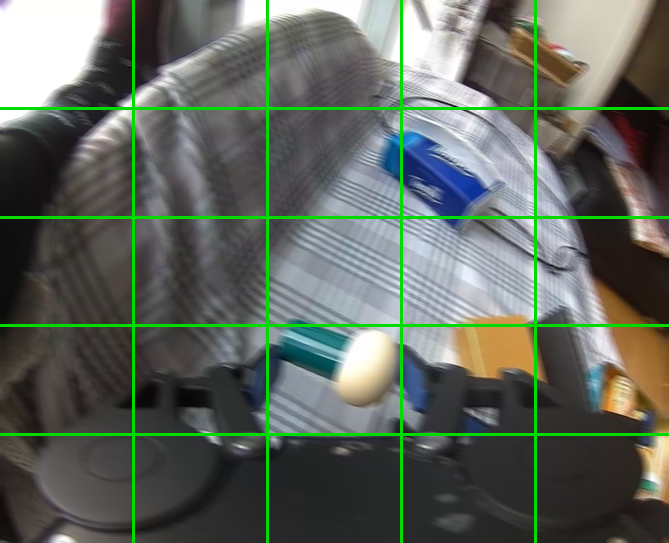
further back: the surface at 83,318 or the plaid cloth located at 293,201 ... the plaid cloth located at 293,201
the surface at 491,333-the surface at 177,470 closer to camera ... the surface at 177,470
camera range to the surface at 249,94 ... 9.9 inches
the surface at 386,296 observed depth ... 13.2 inches
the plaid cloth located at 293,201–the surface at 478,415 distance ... 12.4 inches
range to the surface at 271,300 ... 12.1 inches
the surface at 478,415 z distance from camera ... 10.8 inches
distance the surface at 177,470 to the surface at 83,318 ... 7.2 inches
